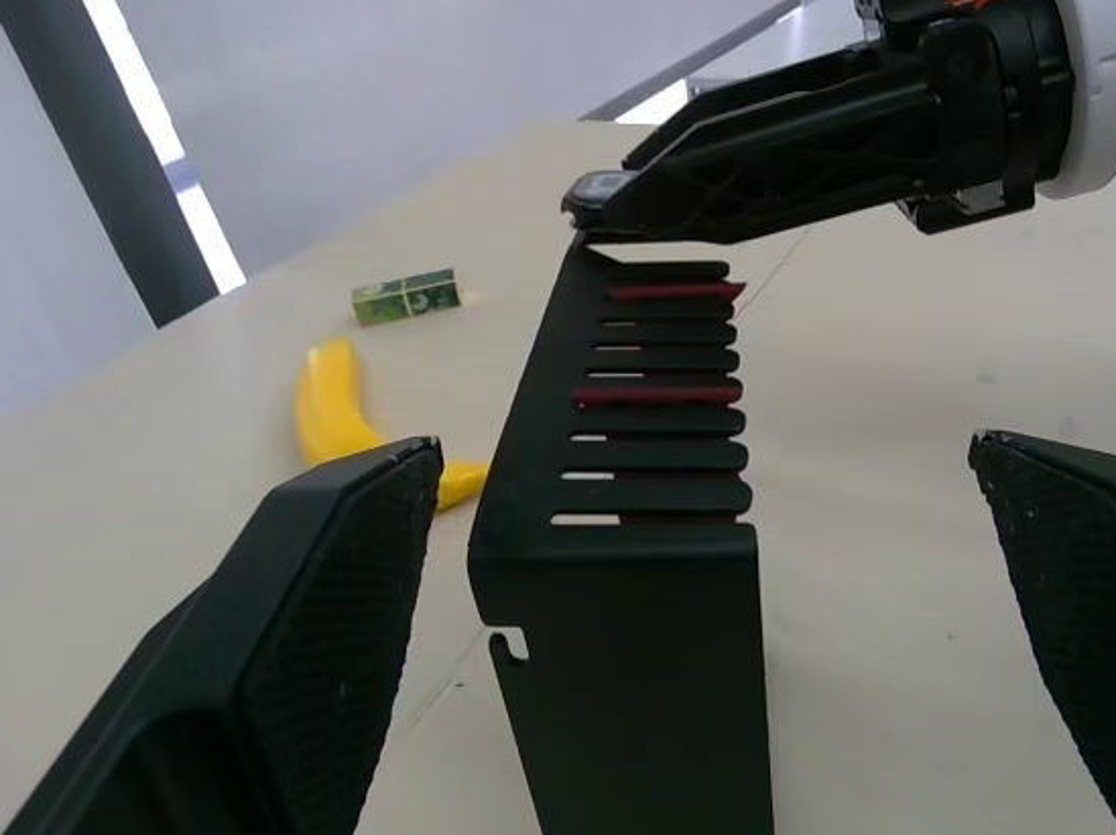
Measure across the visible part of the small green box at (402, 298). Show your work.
Actual size ~ 6.9 cm
Endpoints: (355, 308), (456, 287)
Size in pixels = sqrt((456 - 355)**2 + (308 - 287)**2) = 103 px
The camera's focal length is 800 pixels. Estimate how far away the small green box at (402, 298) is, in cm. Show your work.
Depth = focal length * actual size / size in pixels = 800 * 6.9 / 103 = 53.6 cm
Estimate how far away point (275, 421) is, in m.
0.465
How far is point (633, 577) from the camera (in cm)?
12.4
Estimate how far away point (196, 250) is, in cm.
77.2
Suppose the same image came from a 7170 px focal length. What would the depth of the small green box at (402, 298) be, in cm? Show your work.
Depth = focal length * actual size / size in pixels = 7170 * 6.9 / 103 = 480.3 cm
